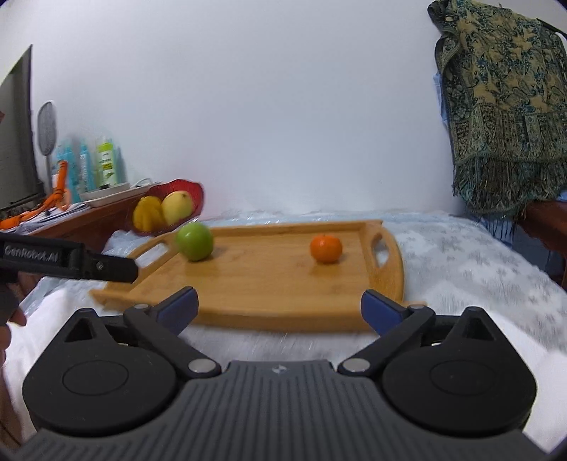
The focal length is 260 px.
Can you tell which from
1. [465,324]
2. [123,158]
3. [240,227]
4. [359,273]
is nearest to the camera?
[465,324]

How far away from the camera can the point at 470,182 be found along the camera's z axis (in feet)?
1.68

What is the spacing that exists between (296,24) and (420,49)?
37.6 cm

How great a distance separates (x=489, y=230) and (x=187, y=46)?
1.06m

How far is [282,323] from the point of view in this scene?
0.22m

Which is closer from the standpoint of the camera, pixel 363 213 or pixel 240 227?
pixel 240 227

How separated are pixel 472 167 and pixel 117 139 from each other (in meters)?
1.18

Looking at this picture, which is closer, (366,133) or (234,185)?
(366,133)

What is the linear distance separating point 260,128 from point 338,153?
0.784ft

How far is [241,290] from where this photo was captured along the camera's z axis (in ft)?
0.97

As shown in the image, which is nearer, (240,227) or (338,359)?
(338,359)

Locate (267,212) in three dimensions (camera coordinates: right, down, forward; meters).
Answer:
(-0.042, -0.041, 0.788)

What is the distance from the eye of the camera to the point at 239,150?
0.78m

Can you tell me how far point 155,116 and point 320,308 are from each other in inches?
34.54

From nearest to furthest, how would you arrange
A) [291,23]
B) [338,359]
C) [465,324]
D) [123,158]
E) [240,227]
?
[465,324], [338,359], [240,227], [291,23], [123,158]

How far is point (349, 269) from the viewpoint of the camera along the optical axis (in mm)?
316

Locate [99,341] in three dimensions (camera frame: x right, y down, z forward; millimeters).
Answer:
(-52, 33, 57)

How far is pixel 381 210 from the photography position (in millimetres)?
724

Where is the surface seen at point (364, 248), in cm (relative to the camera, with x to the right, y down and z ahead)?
(11.8, 3.1, 36.0)

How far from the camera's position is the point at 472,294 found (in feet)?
0.76

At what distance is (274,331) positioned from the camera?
235 mm

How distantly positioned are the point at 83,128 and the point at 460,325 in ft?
4.35

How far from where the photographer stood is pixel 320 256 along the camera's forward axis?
0.33 meters
